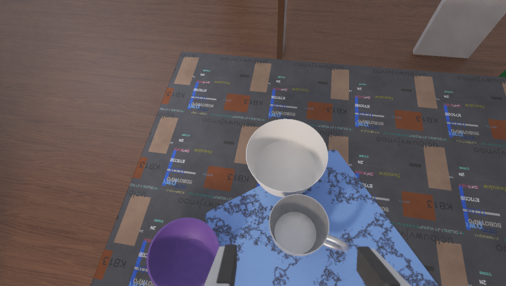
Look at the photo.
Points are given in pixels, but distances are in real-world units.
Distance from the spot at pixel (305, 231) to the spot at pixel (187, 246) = 215 mm
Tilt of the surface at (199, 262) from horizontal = 1°
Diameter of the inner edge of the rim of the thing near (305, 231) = 91 mm
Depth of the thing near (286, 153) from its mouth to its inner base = 65 mm
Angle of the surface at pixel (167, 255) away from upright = 46°
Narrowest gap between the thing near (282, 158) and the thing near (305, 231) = 8 mm
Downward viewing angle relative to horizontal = 61°
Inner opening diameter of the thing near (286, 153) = 147 mm
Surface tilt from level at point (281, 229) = 0°
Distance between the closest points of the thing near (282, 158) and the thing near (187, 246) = 111 mm
